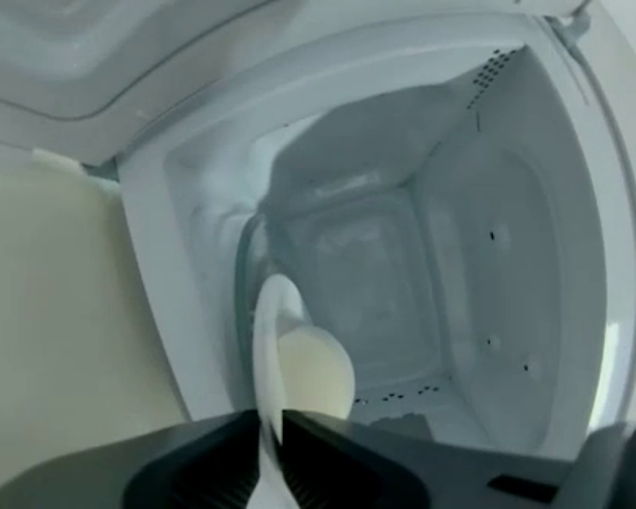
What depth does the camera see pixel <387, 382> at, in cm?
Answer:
29.9 centimetres
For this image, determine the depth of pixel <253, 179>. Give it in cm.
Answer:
17.6 centimetres
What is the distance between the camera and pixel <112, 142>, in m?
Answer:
0.076 metres
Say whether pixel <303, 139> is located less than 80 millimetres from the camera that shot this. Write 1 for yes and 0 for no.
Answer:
0
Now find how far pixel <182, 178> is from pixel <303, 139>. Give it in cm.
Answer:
9.9 centimetres
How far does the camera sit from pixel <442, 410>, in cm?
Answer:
22.9 centimetres
